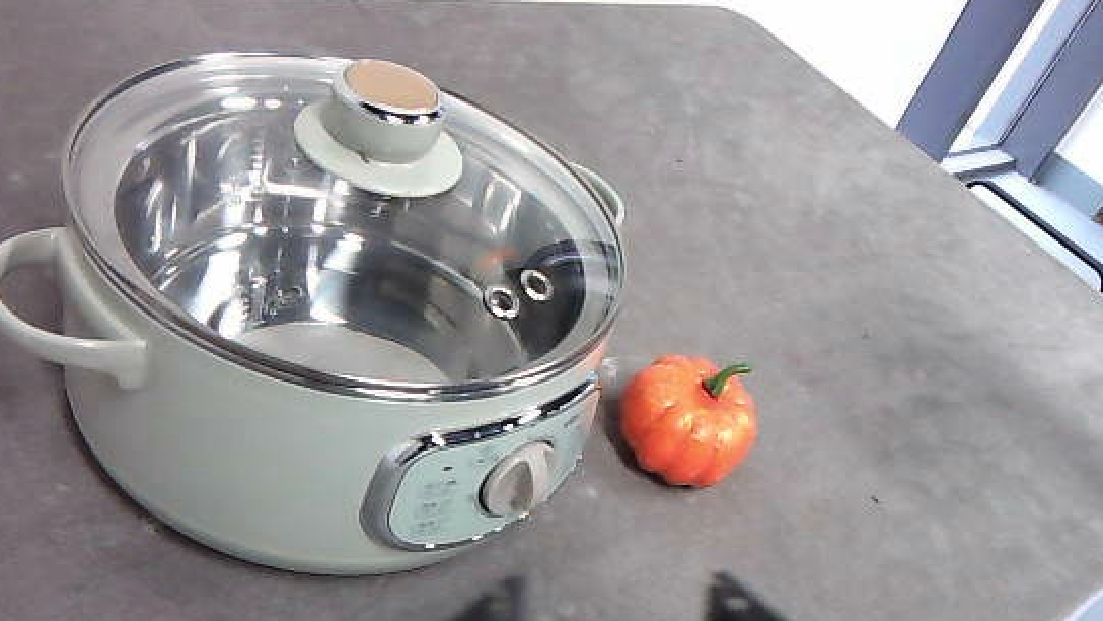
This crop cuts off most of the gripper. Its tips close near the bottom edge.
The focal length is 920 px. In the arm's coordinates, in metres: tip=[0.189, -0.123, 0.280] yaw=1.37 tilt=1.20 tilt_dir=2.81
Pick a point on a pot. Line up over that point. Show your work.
Pot: pixel (260, 441)
Where the gripper would land: below the picture
Offset right in the picture ≈ -0.088 m
Offset up in the picture ≈ 0.176 m
Picture right, in the arm's axes = (cos(yaw), sin(yaw)) = (cos(1.37), sin(1.37)) = (0.199, 0.980)
Picture up, in the arm's axes = (-sin(yaw), cos(yaw)) = (-0.980, 0.199)
Move = offset right × picture right + offset up × picture up = -0.088 × (0.199, 0.980) + 0.176 × (-0.980, 0.199) = (-0.190, -0.051) m
Goal = tip + move = (0.189, -0.123) + (-0.190, -0.051) = (-0.001, -0.174) m
Distance to move = √((-0.190)² + (-0.051)²) = 0.197 m
Lined up already (within 0.02 m)? 0.197 ≥ 0.02, so no
